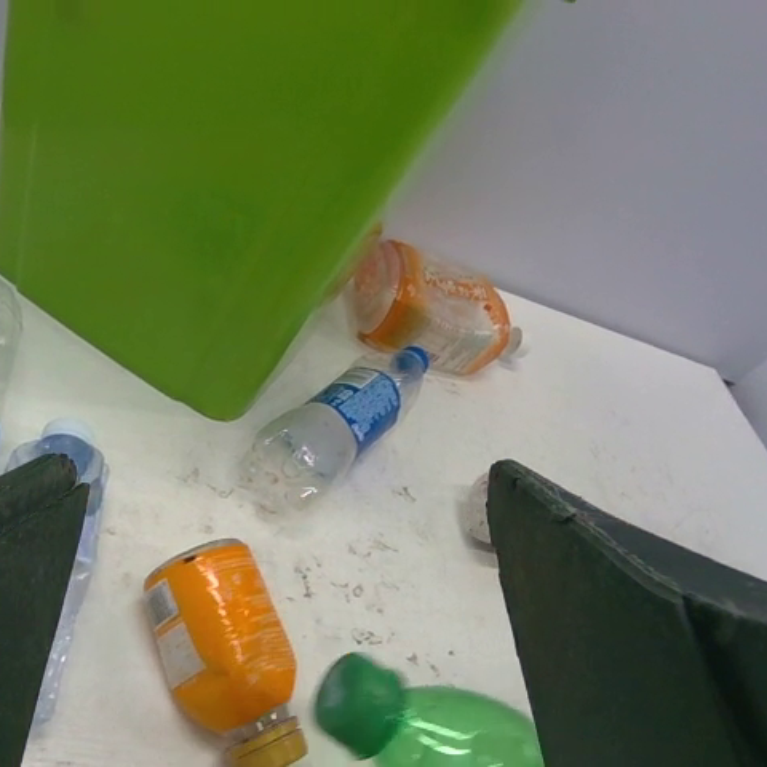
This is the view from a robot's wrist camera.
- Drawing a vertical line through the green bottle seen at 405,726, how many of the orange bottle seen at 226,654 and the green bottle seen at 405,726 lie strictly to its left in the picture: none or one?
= one
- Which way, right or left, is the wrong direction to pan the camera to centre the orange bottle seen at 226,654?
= right
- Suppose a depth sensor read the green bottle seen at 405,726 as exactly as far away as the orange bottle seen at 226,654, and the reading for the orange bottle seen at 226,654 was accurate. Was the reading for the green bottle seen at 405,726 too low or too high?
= too high
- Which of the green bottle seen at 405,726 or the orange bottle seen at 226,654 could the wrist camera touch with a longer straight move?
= the orange bottle
